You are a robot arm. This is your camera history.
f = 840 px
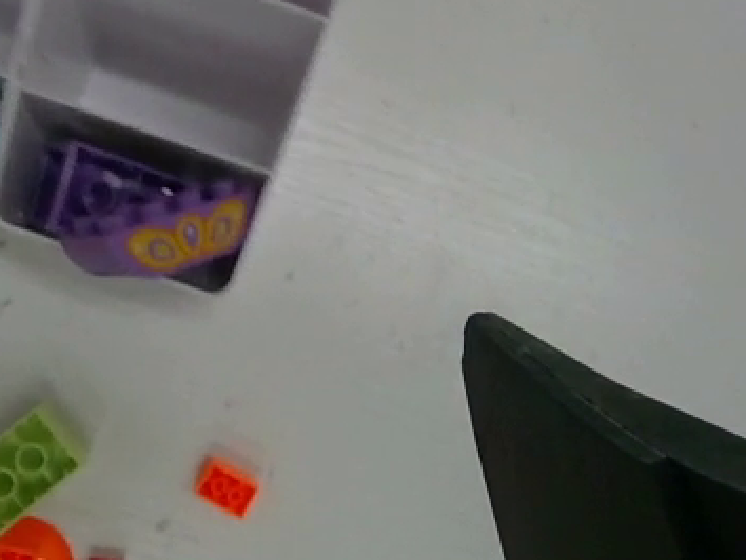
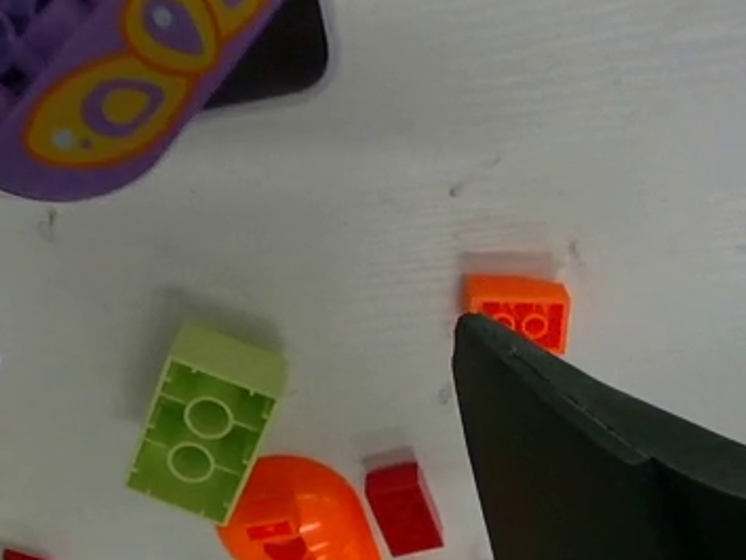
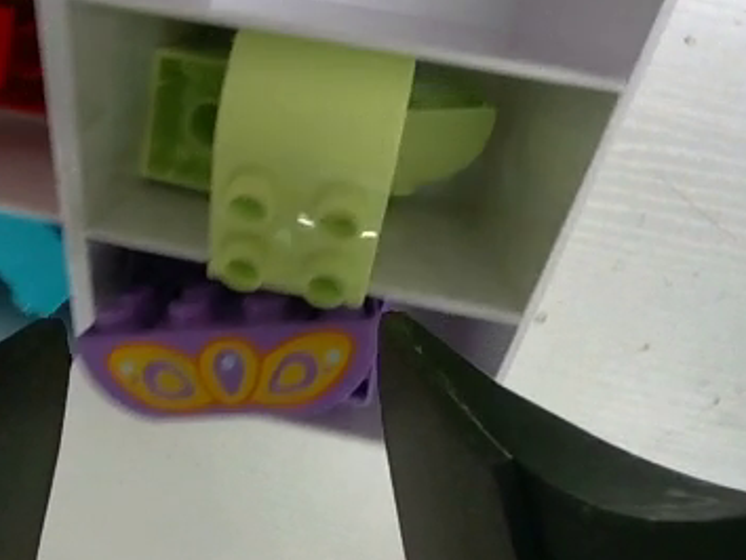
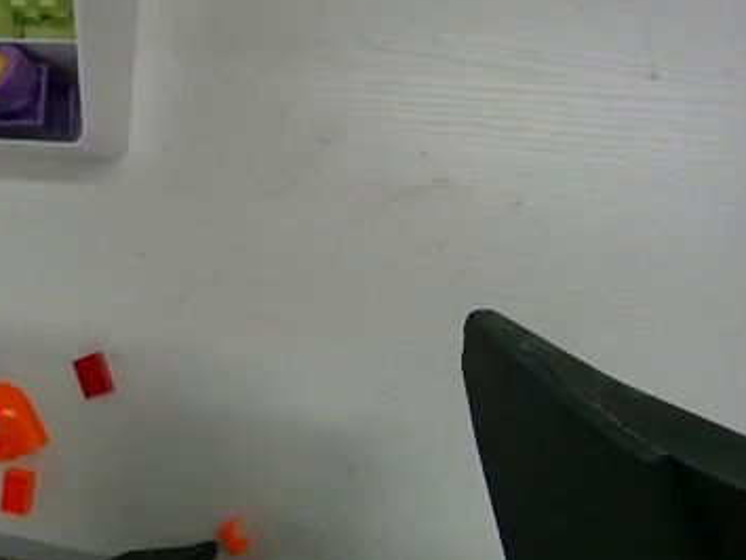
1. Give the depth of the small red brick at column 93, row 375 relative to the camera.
47.1 cm
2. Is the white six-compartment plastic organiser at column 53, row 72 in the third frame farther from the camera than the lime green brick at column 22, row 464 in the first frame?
no
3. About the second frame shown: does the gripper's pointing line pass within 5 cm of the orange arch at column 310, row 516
no
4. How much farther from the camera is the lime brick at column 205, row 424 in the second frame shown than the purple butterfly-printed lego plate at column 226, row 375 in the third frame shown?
5.3 cm
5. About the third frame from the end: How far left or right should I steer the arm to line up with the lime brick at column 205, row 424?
left by 0.7 cm
